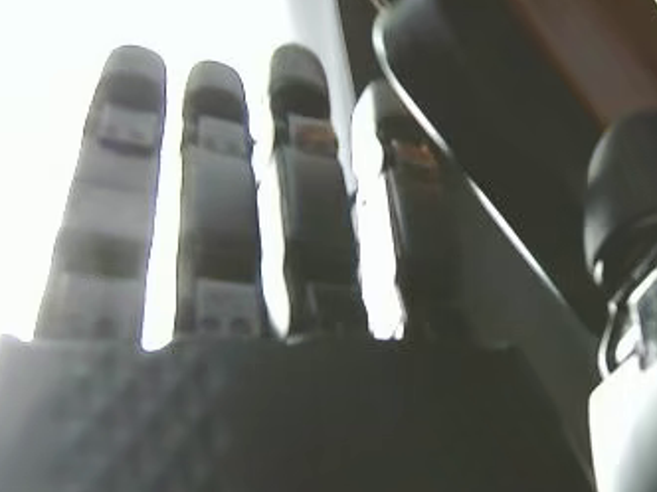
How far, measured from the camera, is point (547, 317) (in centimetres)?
85.8

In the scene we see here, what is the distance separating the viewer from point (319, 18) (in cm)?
72.5

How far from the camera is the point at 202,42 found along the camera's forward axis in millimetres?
626

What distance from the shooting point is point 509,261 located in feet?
2.855

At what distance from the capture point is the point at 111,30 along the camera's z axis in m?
0.553
